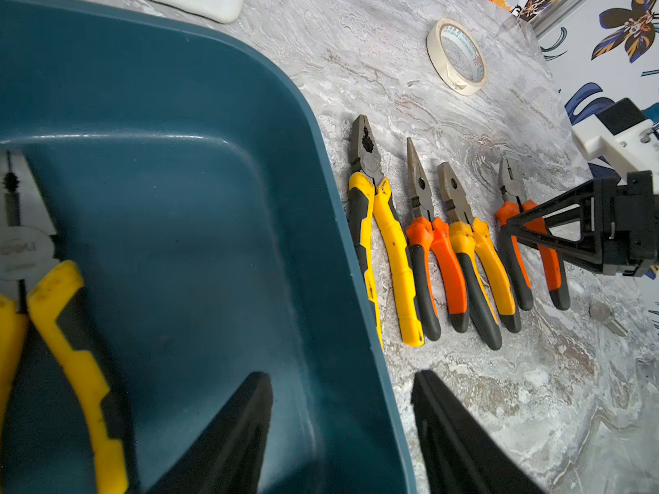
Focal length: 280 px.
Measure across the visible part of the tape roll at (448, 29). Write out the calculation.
Actual span ≈ 8.9 cm
Edges: (434, 26), (479, 89)
Apparent span = √((479 - 434)² + (89 - 26)²) = 77 px
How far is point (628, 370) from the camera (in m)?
0.362
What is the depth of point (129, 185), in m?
0.146
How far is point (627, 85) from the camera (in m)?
0.499
